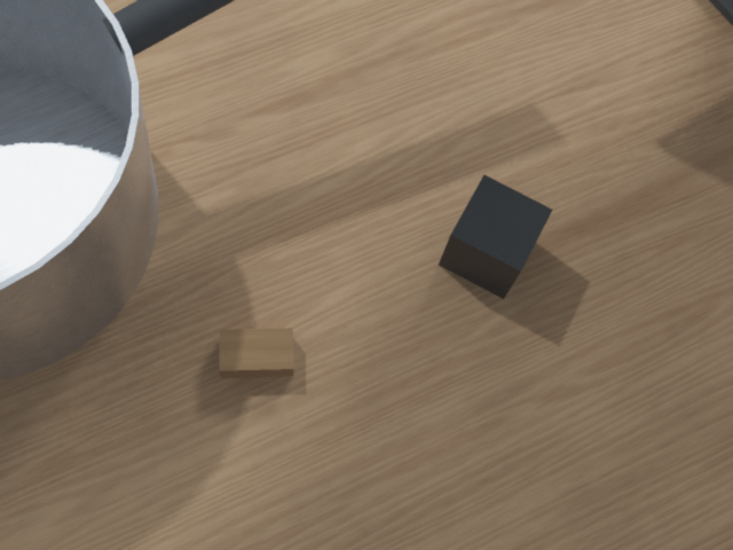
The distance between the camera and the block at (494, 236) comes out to 52.1 centimetres.
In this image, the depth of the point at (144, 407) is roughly 51.2 centimetres.
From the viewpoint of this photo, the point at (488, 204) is 52.7 centimetres away.
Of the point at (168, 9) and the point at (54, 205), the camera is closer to the point at (168, 9).
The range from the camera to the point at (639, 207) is 58.3 centimetres.
